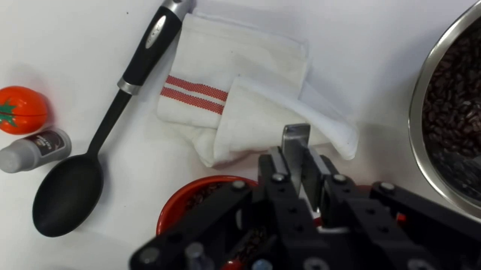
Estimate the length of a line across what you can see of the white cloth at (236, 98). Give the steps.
Physical size ≈ 19.6 cm
Opposite edges: (167, 80), (356, 131)
Size in the image = sqrt((356 - 167)^2 + (131 - 80)^2) = 196 px
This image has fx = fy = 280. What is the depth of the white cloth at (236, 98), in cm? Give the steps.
Distance = focal length * physical size / size in the image = 280 * 19.6 / 196 = 28.0 cm
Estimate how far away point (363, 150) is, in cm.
31.0
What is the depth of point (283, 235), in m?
0.086
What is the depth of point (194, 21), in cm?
28.2
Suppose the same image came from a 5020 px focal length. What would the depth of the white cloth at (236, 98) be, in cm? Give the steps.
Distance = focal length * physical size / size in the image = 5020 * 19.6 / 196 = 502.0 cm
